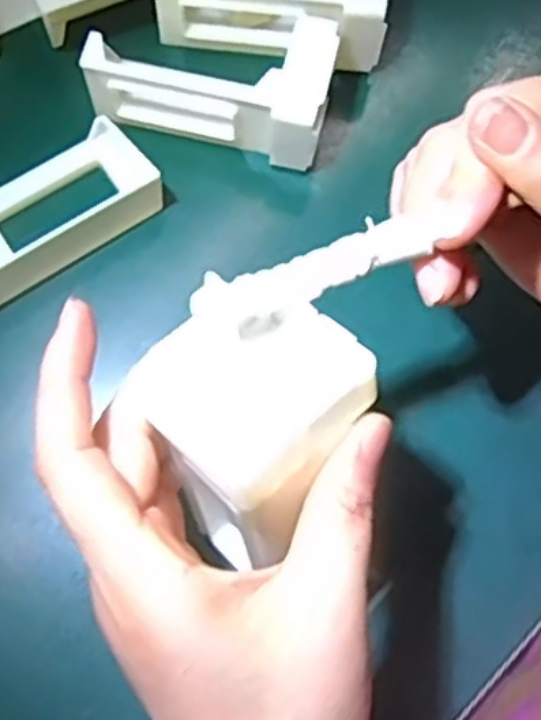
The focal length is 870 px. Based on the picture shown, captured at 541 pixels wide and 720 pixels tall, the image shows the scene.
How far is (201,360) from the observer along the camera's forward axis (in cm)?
26.0

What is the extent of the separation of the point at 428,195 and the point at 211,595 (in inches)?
5.06

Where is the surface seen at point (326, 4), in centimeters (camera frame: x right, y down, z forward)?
(2.5, -15.8, 37.5)

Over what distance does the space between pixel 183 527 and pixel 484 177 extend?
0.478ft

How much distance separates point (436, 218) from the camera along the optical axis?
0.251 metres

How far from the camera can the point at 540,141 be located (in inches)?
9.54

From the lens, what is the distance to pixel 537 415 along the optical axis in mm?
378

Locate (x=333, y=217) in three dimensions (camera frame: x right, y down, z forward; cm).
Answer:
(2.9, -6.7, 40.7)

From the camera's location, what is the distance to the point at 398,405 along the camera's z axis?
378mm

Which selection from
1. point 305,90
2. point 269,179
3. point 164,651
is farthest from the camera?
point 269,179

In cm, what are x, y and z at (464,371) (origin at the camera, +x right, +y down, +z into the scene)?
(8.3, 0.4, 38.3)

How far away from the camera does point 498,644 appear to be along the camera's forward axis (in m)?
0.358

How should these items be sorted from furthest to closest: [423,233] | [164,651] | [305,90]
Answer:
1. [305,90]
2. [423,233]
3. [164,651]

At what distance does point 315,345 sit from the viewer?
0.823 feet

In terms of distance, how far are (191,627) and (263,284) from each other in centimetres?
9.7

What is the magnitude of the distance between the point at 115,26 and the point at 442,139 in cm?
22.4

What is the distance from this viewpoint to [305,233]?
0.406m

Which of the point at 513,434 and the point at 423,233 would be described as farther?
the point at 513,434

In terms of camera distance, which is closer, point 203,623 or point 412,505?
point 203,623

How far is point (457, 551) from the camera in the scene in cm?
36.4

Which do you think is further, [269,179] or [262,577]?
[269,179]

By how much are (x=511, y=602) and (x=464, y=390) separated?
0.277ft

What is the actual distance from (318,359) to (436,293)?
0.045 meters
